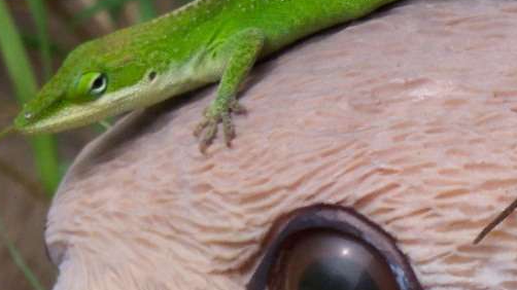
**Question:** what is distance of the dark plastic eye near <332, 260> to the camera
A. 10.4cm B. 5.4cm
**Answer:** A. 10.4cm

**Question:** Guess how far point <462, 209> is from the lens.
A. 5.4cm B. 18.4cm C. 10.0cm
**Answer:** C. 10.0cm

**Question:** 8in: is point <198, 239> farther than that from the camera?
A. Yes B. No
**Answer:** B. No

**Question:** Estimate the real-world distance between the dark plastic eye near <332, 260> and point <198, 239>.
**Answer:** 1.7cm

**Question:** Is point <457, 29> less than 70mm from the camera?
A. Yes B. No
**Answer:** B. No

